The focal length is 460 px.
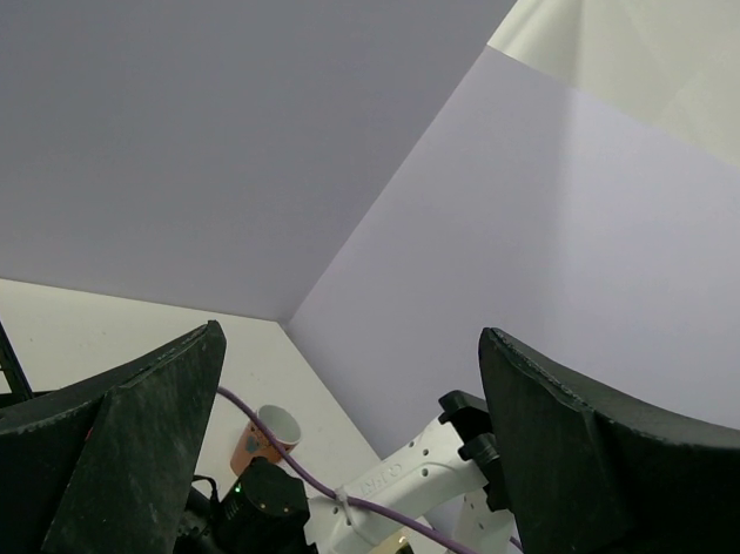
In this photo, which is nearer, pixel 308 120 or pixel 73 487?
pixel 73 487

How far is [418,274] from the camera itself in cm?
109.1

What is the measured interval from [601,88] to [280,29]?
0.707m

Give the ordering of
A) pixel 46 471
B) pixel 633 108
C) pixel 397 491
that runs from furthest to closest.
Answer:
pixel 633 108 → pixel 397 491 → pixel 46 471

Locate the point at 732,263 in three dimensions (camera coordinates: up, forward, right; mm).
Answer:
(23, 779, 619)

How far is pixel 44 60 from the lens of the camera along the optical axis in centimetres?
60.2

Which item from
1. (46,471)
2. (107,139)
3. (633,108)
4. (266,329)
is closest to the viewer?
(46,471)

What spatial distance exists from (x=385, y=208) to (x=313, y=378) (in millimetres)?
462

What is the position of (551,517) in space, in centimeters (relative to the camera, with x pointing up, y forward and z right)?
(-4.8, 9.0, 3.6)

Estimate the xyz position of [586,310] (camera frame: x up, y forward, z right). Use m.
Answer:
(-0.064, 0.878, 0.415)

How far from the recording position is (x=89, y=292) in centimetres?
84.6

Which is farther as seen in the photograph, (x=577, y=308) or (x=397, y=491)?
(x=577, y=308)

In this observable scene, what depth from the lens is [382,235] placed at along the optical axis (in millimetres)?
1167

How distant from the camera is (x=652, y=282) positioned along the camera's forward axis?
2.730ft

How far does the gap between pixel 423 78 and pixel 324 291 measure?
1.902 ft

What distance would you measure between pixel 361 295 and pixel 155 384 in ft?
3.505

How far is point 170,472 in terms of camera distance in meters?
0.110

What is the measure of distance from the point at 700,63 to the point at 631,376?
0.645 meters

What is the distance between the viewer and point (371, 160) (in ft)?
3.573

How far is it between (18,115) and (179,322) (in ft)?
1.522

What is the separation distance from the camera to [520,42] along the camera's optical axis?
44.65 inches

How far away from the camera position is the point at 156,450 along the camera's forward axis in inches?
4.06
